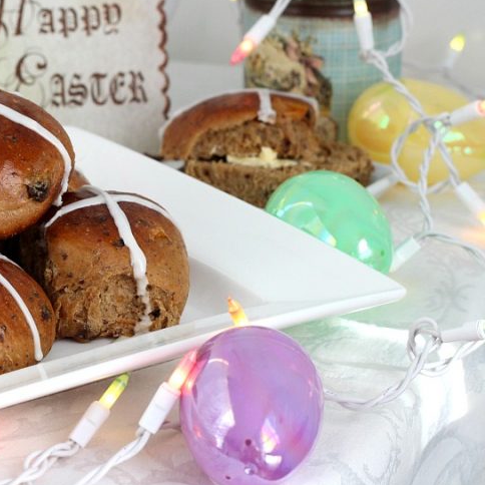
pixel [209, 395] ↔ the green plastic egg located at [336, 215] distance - 16.4 cm
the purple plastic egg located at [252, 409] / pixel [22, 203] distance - 12.6 cm
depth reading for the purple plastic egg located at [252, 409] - 49.4 cm
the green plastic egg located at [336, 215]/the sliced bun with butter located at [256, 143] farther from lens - the sliced bun with butter
